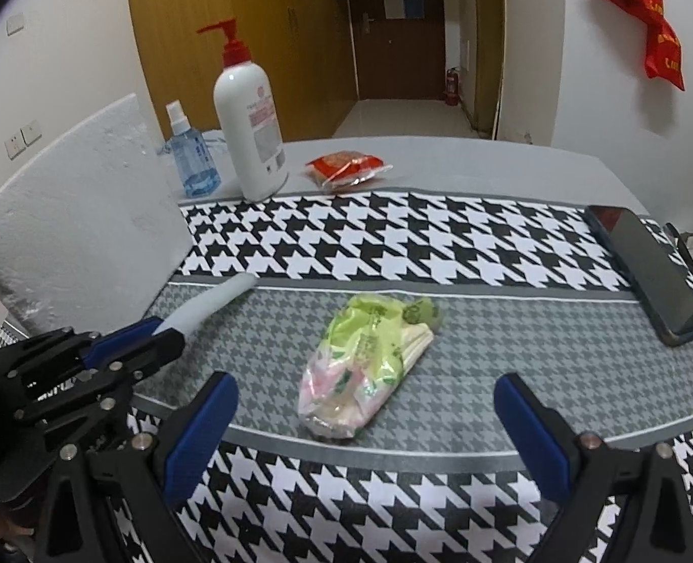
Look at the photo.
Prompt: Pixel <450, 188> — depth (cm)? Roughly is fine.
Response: Approx. 29 cm

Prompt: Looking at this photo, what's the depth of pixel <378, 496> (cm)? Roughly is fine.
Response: Approx. 12 cm

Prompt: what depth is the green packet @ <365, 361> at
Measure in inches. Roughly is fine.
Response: Approx. 5 in

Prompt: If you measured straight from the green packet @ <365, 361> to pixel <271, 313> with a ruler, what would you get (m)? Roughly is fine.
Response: Approx. 0.09 m

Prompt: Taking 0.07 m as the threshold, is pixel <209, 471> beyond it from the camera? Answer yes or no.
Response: Yes

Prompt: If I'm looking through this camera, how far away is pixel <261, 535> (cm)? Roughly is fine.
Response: Approx. 11 cm

